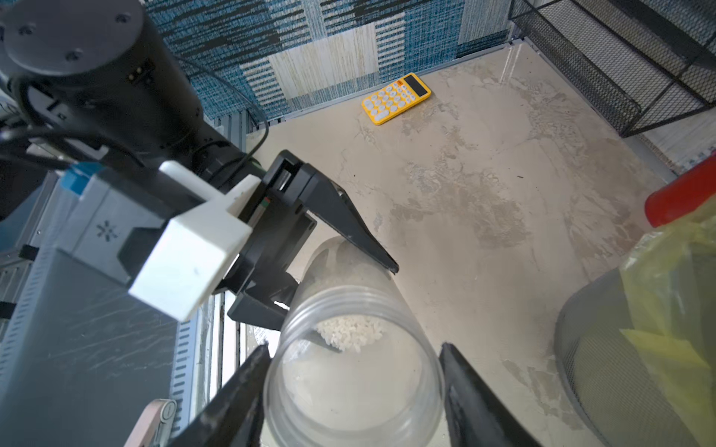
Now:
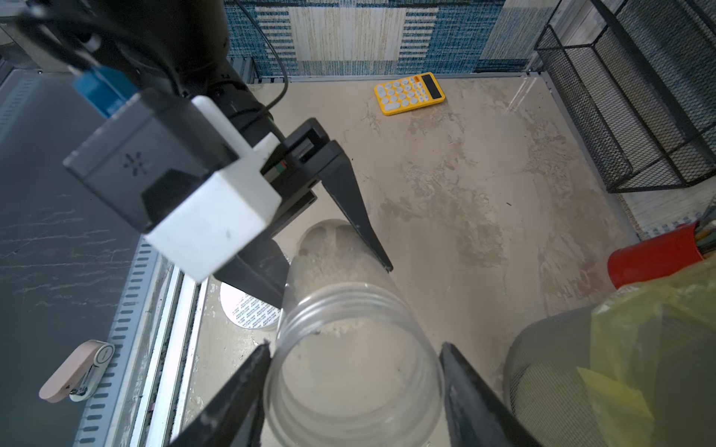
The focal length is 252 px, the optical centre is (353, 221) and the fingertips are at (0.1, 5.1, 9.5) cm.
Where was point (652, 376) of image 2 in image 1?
[697, 322]
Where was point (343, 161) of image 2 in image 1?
[319, 180]
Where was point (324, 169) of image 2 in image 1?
[303, 192]
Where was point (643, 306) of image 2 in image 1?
[670, 250]
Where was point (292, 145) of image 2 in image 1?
[271, 180]
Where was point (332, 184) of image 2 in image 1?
[314, 204]
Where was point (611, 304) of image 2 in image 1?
[638, 256]
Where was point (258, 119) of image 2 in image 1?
[243, 166]
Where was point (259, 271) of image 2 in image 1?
[270, 304]
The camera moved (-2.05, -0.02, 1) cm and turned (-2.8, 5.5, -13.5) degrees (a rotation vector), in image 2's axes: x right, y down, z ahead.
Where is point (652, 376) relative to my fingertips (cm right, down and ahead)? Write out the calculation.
Same point in image 1: (697, 322)
Lens distortion: small
Without the rotation = (697, 322) rotated by (2.8, -5.5, 13.5) degrees = (603, 363)
Shift in x = 603 − 652 = -49 px
Pixels from centre = 603 − 353 = 250 px
Depth = (focal length × move right − pixels from centre × move ahead) / shift = (252 × (-2.05) − 250 × 1) / (-49) = (-516.6 − 250) / (-49) = -766.6 / (-49) = 15.6 cm
Right of the camera ≈ 18.6 cm
Down from the camera ≈ 9.0 cm
From the fingertips = (right, down, depth) − fingertips = (18.6, 9.0, 15.6) − (0.1, 5.1, 9.5) = (18.5, 3.9, 6.1) cm
Between the fingers? no
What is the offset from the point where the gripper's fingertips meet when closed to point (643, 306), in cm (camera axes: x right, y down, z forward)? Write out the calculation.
Same point in image 1: (670, 250)
Lens distortion: small
Without the rotation = (670, 250) rotated by (2.8, -5.5, 13.5) degrees = (600, 298)
Shift in x = 600 − 643 = -43 px
Pixels from centre = 600 − 353 = 247 px
Depth = (focal length × move right − pixels from centre × move ahead) / shift = (252 × (-2.05) − 247 × 1) / (-43) = (-516.6 − 247) / (-43) = -763.6 / (-43) = 17.8 cm
Right of the camera ≈ 20.6 cm
Down from the camera ≈ 5.7 cm
From the fingertips = (right, down, depth) − fingertips = (20.6, 5.7, 17.8) − (0.1, 5.1, 9.5) = (20.5, 0.6, 8.3) cm
Between the fingers? no
